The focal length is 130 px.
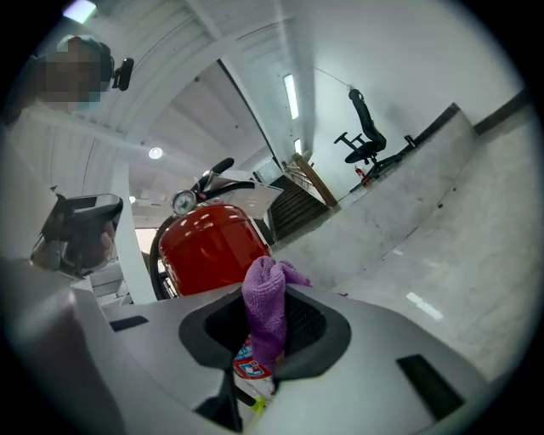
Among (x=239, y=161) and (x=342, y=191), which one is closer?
(x=342, y=191)

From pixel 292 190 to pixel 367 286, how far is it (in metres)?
3.727

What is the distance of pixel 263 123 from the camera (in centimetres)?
246.7

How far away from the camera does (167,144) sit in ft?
12.817

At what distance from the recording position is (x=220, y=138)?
5412mm

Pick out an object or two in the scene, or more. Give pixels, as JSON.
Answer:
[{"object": "cloth", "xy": [265, 310]}]

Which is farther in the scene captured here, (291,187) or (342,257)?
(291,187)

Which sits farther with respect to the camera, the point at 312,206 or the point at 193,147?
the point at 193,147

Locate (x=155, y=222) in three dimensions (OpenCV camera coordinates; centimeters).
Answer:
(-675.0, 12.6, 611.0)

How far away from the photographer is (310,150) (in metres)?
4.413

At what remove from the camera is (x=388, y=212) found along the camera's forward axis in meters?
0.446

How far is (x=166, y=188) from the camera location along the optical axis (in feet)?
18.167

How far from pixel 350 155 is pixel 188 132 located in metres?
5.857

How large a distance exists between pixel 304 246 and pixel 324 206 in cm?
197.9

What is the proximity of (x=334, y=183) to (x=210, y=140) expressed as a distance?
580.0cm

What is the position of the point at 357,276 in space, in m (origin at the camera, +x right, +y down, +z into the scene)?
(0.378, 0.245, 0.465)

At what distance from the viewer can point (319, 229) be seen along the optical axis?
53.2cm

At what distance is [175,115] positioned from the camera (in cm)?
320.3
